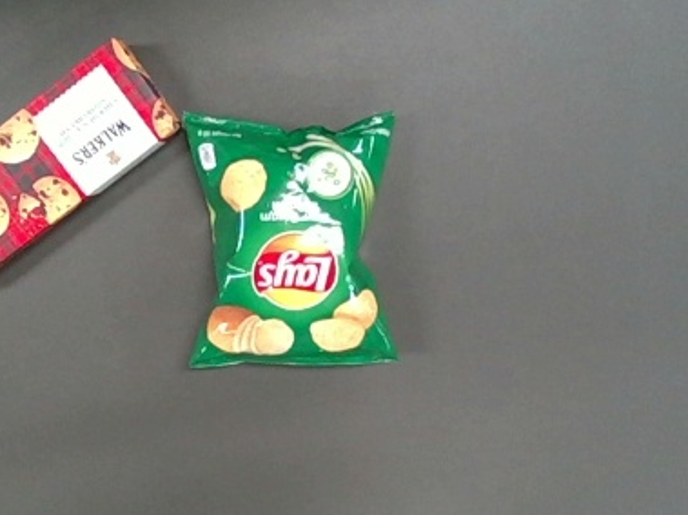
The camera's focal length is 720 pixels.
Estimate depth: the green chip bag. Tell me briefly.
It's 50.6 cm away.
